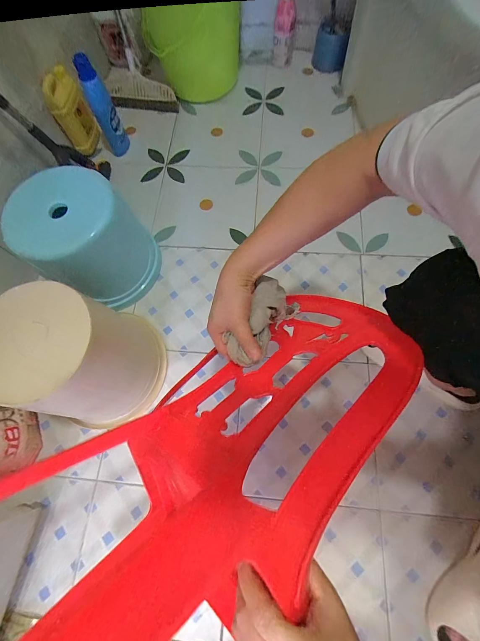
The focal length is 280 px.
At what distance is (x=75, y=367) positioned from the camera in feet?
1.415

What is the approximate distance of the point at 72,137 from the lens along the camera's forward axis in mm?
887

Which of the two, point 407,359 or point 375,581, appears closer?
point 407,359

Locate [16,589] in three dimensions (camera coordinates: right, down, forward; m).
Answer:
(-0.444, 0.533, 0.556)

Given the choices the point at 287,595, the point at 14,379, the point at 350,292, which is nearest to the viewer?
the point at 287,595

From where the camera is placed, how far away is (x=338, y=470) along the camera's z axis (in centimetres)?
26.9

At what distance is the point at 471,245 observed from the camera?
235mm

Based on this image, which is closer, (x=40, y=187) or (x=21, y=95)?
(x=40, y=187)

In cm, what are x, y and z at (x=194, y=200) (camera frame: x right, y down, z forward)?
(-14.5, -38.2, 89.0)

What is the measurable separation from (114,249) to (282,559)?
678 millimetres

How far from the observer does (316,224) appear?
14.21 inches

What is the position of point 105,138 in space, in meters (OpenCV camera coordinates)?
(-0.447, -0.603, 0.930)

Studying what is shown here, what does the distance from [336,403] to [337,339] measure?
12.06 inches

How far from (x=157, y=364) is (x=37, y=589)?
0.486m

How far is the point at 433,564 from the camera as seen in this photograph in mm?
520

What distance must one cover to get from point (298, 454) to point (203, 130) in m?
1.031

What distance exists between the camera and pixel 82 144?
0.913 metres

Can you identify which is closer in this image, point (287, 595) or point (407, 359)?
point (287, 595)

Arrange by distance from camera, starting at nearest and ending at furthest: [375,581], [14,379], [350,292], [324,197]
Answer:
[324,197] < [14,379] < [375,581] < [350,292]

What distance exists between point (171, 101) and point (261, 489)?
4.043 feet

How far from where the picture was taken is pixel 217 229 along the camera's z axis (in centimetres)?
96.6

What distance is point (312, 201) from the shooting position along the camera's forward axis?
33.2 centimetres

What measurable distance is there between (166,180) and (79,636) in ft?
3.193
